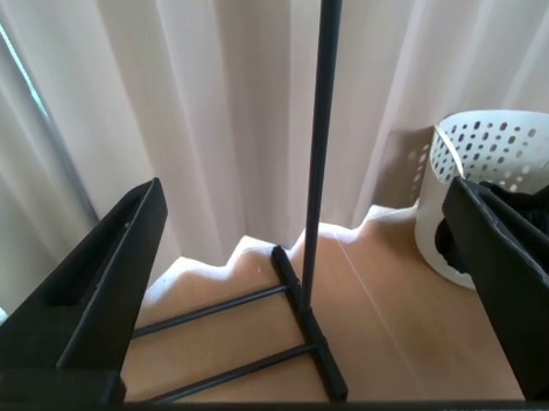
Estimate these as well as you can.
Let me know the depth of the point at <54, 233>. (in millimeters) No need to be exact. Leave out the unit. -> 803
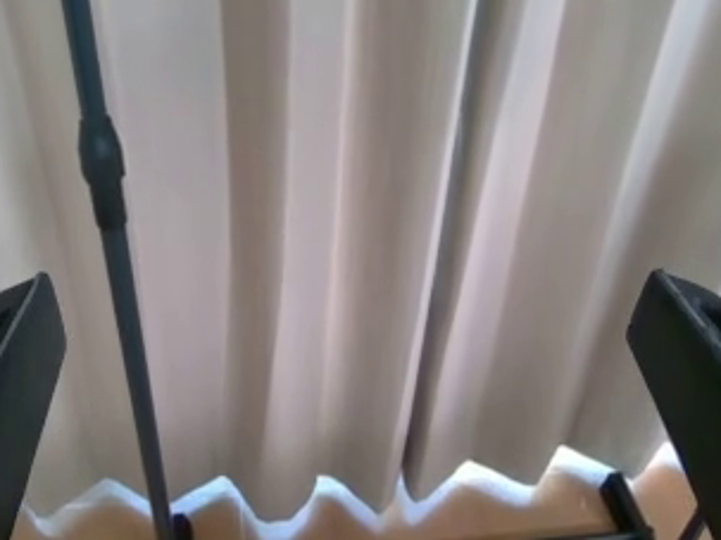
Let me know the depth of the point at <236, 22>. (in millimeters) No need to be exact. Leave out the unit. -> 820
